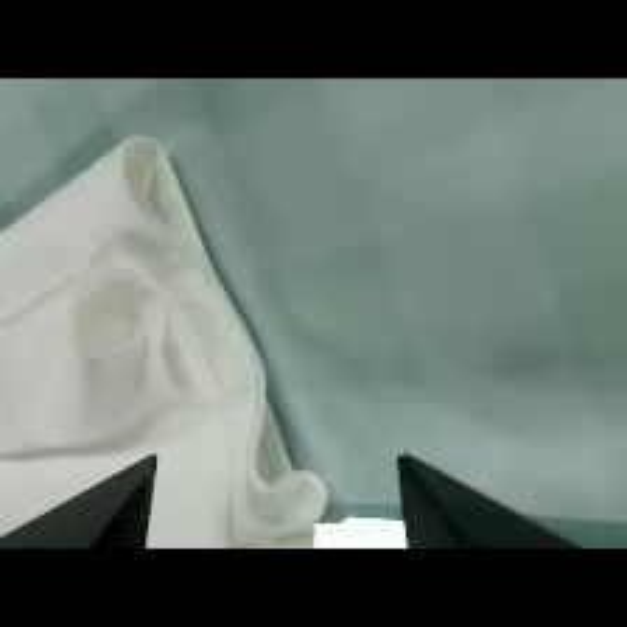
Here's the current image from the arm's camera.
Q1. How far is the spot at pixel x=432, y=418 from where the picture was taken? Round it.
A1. 0.19 m

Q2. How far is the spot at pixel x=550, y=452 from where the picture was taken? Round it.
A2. 0.17 m

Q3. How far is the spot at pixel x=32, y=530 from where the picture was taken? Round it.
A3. 0.14 m

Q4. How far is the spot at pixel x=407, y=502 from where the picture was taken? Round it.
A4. 0.19 m

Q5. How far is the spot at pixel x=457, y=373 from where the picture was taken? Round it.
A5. 0.18 m

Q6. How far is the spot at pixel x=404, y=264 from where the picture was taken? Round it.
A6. 0.18 m

